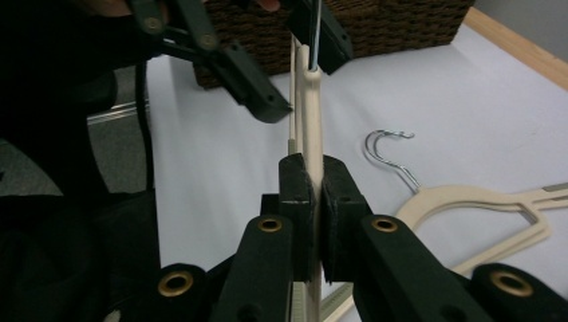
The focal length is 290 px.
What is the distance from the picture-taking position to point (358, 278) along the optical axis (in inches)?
2.94

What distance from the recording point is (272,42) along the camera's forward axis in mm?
346

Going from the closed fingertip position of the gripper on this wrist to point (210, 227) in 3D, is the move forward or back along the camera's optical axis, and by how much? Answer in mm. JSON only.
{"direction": "forward", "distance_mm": 140}

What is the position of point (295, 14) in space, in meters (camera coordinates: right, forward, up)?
(0.006, 0.156, 0.079)

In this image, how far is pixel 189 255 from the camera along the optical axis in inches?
9.33

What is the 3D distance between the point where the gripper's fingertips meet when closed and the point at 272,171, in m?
0.178

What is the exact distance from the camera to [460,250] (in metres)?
0.237

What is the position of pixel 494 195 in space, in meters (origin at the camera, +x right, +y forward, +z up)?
(0.194, 0.265, -0.032)

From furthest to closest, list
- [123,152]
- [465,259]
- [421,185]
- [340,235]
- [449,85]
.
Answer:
[123,152] > [449,85] > [421,185] > [465,259] > [340,235]

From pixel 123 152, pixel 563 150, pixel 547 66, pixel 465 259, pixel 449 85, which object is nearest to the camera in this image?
pixel 465 259

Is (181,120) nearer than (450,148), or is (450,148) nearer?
(450,148)

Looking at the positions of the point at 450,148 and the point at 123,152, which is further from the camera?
the point at 123,152

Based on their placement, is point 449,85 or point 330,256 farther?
point 449,85

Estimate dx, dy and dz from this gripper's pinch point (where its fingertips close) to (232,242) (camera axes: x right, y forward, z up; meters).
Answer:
(-0.052, 0.131, -0.062)

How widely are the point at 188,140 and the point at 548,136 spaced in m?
0.392

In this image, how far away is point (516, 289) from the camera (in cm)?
5.5

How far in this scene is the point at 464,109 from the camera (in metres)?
0.343

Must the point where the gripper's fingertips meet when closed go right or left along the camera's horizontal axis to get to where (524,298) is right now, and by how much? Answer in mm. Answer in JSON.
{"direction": "right", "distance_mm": 33}

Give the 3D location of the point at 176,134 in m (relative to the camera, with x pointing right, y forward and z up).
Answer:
(-0.119, 0.324, 0.029)

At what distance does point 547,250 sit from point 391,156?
0.144 m

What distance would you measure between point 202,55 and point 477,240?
25.4 centimetres

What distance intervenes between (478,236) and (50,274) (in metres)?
0.403

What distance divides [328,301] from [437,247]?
0.335 feet

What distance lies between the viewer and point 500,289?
52 mm

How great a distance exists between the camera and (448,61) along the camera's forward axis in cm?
40.6

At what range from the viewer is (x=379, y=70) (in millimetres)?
394

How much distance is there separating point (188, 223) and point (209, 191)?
3.6 centimetres
